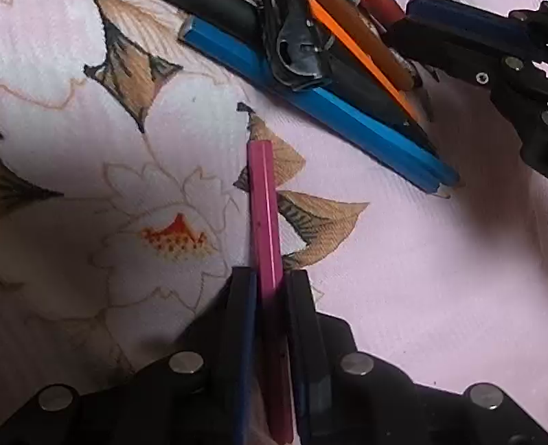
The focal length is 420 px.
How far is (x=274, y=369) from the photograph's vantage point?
4.46 inches

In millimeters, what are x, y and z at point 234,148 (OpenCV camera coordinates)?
(-10, -19, 109)

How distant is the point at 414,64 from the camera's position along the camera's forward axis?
0.167 m

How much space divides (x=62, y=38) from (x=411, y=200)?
13.4cm

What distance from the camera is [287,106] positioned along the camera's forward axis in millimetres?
121

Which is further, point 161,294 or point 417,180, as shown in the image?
point 417,180

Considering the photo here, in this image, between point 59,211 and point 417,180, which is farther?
point 417,180

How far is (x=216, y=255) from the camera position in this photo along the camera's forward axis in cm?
10.5

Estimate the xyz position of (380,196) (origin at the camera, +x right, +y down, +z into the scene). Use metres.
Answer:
(0.038, -0.009, 0.148)

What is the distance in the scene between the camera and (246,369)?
85 millimetres

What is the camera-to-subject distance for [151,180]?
95 millimetres

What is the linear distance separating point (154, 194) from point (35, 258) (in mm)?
32

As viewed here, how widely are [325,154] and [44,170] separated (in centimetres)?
8.3

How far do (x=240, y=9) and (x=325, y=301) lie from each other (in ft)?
0.296

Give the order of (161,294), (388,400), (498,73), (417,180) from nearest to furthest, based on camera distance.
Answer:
(388,400) → (161,294) → (498,73) → (417,180)

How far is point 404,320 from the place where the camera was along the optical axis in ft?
0.508

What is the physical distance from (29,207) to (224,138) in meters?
0.052

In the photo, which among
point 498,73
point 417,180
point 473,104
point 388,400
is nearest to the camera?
point 388,400

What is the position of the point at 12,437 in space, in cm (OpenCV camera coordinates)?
(-4.6, 4.0, 5.8)

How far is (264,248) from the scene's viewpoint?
113 millimetres

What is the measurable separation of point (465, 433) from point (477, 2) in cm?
24.8

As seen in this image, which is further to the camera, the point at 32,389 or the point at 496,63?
the point at 496,63

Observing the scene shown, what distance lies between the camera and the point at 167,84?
97 mm
